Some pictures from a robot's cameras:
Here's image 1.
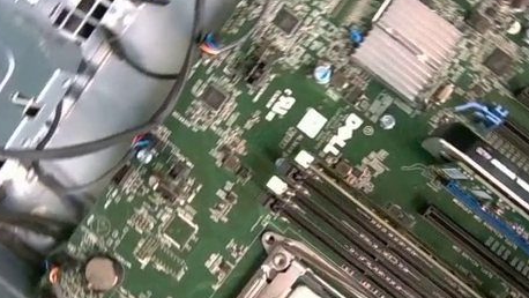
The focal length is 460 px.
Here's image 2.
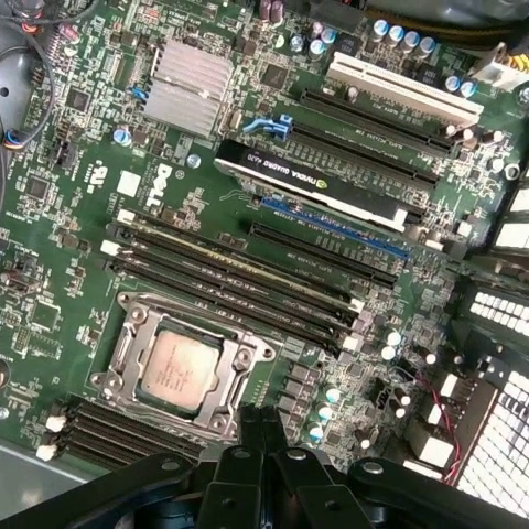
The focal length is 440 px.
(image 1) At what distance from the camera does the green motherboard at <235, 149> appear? 26.8 cm
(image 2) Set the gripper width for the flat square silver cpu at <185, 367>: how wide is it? 4.3 cm
